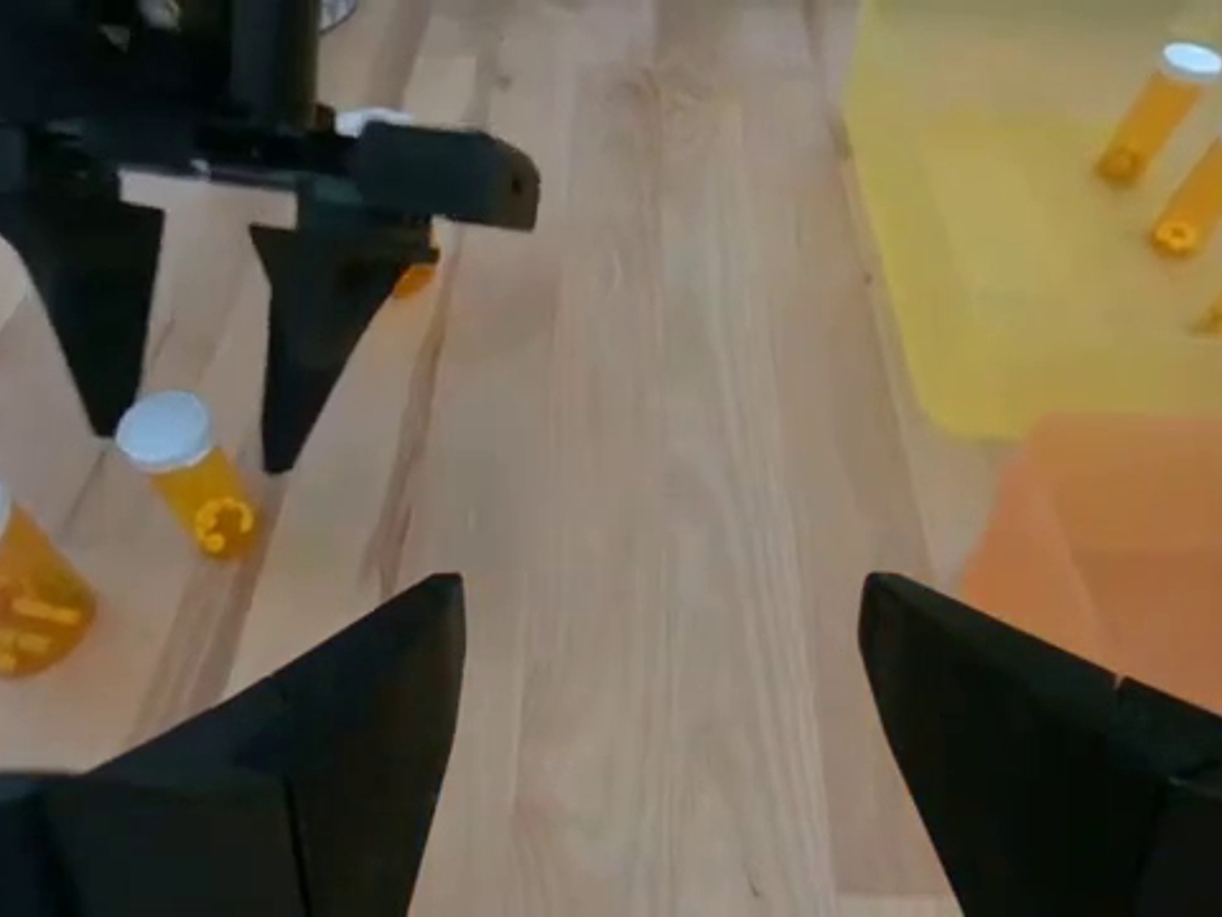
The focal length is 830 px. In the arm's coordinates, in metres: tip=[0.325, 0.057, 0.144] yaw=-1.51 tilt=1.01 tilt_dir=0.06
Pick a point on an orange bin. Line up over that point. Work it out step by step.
Orange bin: pixel (1174, 523)
Where the gripper would land: (618, 859)
Offset right in the image ~ 0.196 m
Offset up in the image ~ 0.104 m
Image right, in the arm's axes = (cos(yaw), sin(yaw)) = (cos(-1.51), sin(-1.51)) = (0.061, -0.998)
Image up, in the arm's axes = (-sin(yaw), cos(yaw)) = (0.998, 0.061)
Move = offset right * image right + offset up * image up = 0.196 * (0.061, -0.998) + 0.104 * (0.998, 0.061) = (0.116, -0.189) m
Goal = tip + move = (0.325, 0.057) + (0.116, -0.189) = (0.441, -0.132) m
Length of the move = sqrt(0.116**2 + (-0.189)**2) = 0.222 m
Lined up already (within 0.02 m)? 0.222 >= 0.02, so no
